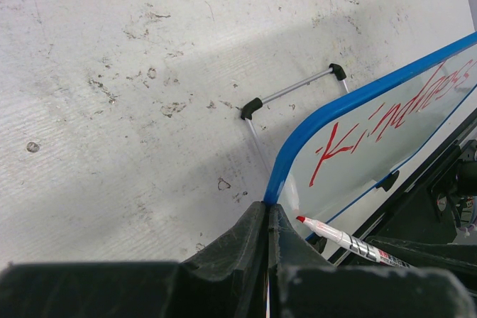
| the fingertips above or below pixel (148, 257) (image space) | above |
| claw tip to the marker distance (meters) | 0.087 |
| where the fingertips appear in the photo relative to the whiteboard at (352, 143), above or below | below |
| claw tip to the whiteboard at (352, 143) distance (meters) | 0.057 |
